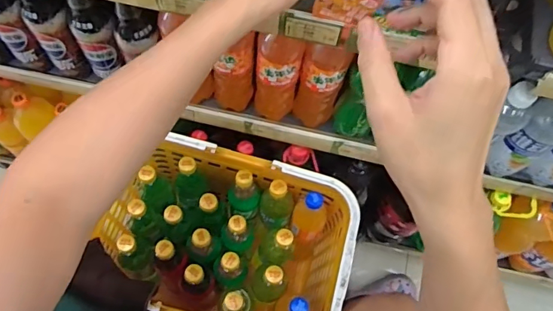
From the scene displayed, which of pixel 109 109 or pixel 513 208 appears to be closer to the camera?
pixel 109 109

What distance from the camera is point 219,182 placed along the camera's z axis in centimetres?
85.4

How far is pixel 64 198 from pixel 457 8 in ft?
0.88

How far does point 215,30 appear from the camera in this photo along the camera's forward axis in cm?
35.3

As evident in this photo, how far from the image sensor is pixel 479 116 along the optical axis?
25.3 centimetres

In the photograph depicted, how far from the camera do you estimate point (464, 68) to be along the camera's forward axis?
0.25m

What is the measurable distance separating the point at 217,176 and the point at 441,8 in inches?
24.62

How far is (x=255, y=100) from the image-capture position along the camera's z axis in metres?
0.74

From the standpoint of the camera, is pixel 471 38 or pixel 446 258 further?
pixel 446 258

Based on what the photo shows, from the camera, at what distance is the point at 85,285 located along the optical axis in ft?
2.25

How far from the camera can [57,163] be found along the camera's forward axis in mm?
306

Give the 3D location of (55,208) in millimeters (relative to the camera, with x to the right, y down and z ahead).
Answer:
(-148, 35, 300)

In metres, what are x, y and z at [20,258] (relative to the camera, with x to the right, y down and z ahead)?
(-0.156, 0.062, 0.271)

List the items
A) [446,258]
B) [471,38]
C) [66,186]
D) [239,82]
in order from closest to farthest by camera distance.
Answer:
[471,38] → [446,258] → [66,186] → [239,82]

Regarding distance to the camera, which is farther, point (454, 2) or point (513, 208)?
point (513, 208)

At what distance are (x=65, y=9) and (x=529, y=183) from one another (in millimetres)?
743

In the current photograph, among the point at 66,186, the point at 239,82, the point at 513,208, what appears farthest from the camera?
the point at 513,208

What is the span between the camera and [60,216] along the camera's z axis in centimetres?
30.1

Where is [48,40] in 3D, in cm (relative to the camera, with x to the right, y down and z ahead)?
(-33.1, -16.6, 66.0)

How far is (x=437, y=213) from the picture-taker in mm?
271

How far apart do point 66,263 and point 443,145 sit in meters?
0.25

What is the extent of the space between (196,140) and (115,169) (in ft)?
1.54

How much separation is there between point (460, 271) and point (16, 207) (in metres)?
0.28
